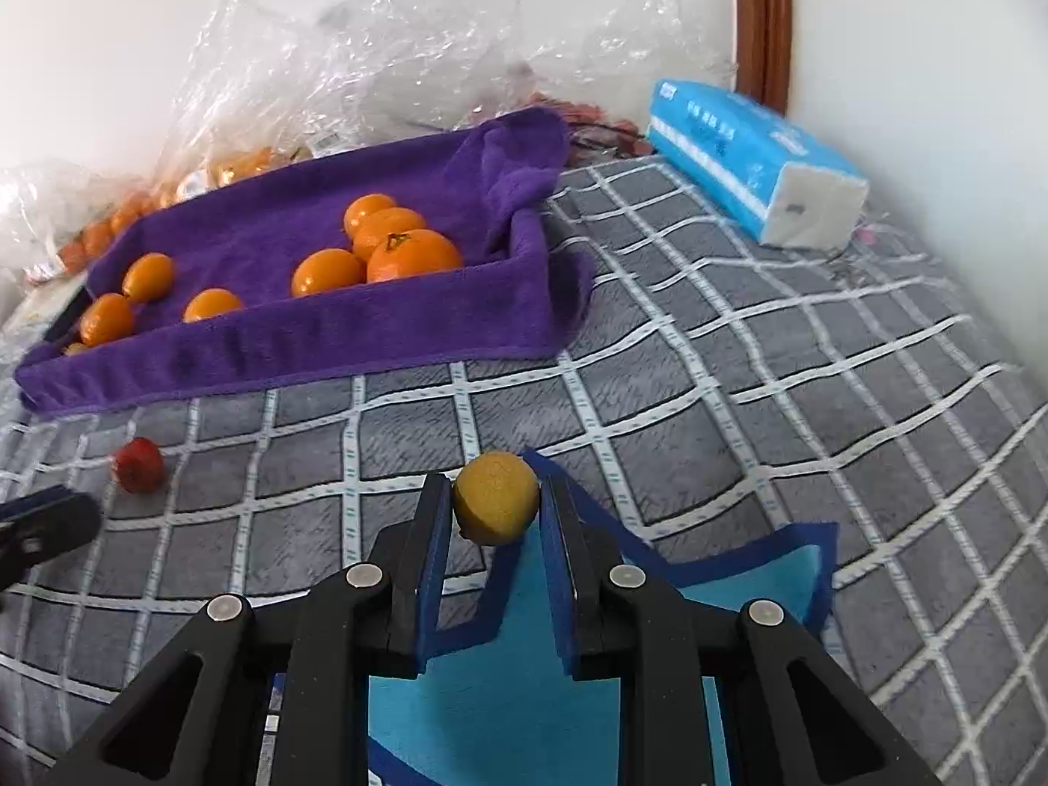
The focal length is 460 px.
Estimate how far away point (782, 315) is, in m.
0.173
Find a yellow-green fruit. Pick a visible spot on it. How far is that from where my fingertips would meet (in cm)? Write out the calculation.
Where the fingertips would meet: pixel (499, 499), depth ≈ 12.9 cm
Yellow-green fruit: pixel (497, 484), depth ≈ 11.1 cm
Ahead = object depth - fingertip depth = 11.1 - 12.9 = -1.8 cm
Right of the fingertips ≈ -0.1 cm
Down from the fingertips ≈ -0.9 cm
Distance = √(ahead² + right² + down²) = √((-1.8)² + (-0.1)² + (-0.9)²) = 2.0 cm
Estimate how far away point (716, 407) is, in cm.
13.9
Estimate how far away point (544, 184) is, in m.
0.201
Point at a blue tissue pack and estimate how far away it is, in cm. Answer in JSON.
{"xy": [792, 191], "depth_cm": 19.4}
